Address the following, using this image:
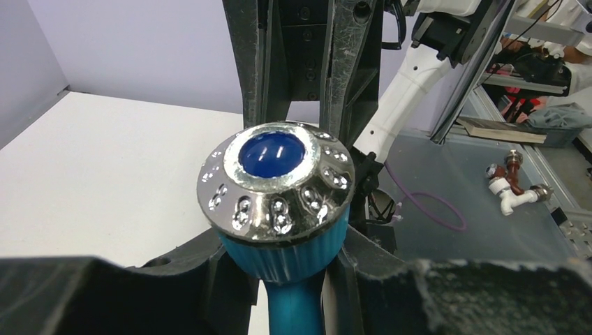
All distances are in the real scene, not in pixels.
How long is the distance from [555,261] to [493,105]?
0.60 m

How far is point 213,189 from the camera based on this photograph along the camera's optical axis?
0.08 metres

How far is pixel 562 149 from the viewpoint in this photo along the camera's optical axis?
6.985 ft

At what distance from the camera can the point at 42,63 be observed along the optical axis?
73.2 centimetres

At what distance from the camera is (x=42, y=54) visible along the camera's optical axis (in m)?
0.73

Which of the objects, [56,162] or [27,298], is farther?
[56,162]

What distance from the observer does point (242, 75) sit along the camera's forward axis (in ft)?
0.48

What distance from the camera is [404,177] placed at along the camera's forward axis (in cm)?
69.4

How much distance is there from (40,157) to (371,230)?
68.9 centimetres

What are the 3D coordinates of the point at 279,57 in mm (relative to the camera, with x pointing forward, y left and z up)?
(171, 12, 64)

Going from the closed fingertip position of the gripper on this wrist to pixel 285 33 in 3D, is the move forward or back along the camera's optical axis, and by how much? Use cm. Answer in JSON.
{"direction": "forward", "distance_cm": 2.5}

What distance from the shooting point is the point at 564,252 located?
23.52 inches

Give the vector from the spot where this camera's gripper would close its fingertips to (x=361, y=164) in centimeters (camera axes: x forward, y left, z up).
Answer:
(35.4, -10.7, 2.7)

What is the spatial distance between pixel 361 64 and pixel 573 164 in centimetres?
259.2

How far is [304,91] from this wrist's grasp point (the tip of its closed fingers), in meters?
0.09

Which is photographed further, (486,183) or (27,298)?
(486,183)

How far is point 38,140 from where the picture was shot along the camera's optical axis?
0.65m

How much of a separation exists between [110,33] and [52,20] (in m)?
0.13

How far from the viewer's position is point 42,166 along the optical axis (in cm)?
60.3

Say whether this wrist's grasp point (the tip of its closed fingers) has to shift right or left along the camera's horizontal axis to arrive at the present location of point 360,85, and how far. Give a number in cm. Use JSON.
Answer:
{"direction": "right", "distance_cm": 3.9}

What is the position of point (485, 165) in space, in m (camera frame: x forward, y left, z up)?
(0.752, -0.464, 0.013)

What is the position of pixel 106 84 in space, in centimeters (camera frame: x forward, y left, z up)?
(81.1, 52.4, 23.3)

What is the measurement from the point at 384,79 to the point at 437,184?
0.28m

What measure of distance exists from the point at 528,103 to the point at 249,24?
2.50 metres

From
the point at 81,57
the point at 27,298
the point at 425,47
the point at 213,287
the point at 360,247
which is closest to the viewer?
the point at 27,298

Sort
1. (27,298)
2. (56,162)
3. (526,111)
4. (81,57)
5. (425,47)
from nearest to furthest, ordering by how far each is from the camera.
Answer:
(27,298) → (425,47) → (56,162) → (81,57) → (526,111)

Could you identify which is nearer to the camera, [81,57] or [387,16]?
[387,16]
